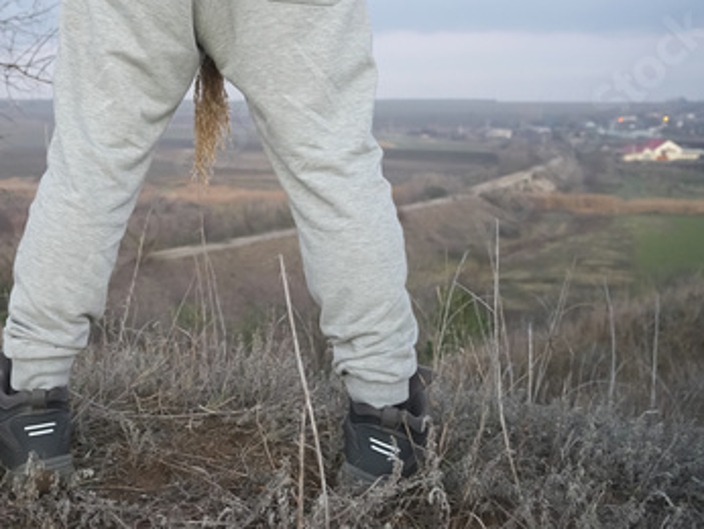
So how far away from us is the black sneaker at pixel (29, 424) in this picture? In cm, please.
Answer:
157
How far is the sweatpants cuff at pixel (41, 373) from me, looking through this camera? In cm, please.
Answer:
158
